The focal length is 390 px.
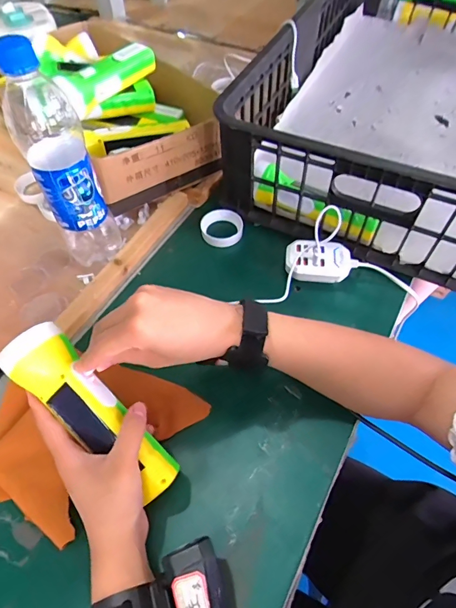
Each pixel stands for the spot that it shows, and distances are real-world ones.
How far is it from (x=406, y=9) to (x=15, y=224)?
0.797m

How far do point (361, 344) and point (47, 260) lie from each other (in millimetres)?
386

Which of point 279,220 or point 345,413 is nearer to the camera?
point 345,413

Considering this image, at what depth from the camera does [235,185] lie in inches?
19.97

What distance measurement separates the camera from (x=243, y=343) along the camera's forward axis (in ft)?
1.015

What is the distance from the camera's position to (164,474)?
1.020 feet

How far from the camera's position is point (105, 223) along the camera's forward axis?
47.7 centimetres

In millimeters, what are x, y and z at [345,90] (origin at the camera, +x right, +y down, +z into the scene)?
(202, -365, 685)

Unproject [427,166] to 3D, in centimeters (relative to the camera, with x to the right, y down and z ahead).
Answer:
(33.4, -23.0, 65.9)

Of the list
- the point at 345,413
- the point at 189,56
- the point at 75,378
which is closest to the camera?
the point at 75,378

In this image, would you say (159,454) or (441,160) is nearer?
(159,454)

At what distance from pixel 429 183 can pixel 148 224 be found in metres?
0.330

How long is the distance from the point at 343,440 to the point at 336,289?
0.620 feet

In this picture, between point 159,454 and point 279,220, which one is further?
point 279,220

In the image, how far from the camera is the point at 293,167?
0.501 m

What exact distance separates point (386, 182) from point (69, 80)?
40.1cm

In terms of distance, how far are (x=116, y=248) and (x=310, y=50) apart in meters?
0.477

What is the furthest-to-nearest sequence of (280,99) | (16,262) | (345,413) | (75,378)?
(280,99) > (16,262) > (345,413) > (75,378)

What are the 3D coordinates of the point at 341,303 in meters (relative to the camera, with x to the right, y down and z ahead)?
(0.141, -0.001, 0.484)

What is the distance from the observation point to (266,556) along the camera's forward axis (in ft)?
1.045

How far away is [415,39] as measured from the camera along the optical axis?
776 millimetres

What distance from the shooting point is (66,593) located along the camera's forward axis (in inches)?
11.83

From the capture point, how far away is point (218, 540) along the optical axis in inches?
12.58
